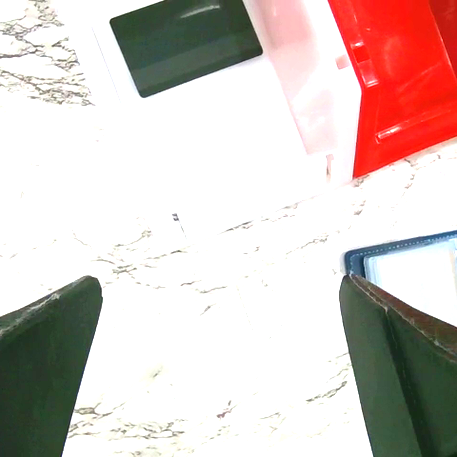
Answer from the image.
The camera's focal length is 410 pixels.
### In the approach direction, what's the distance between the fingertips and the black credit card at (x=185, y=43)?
About 18.0 cm, forward only.

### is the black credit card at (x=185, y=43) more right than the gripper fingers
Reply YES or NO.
NO.

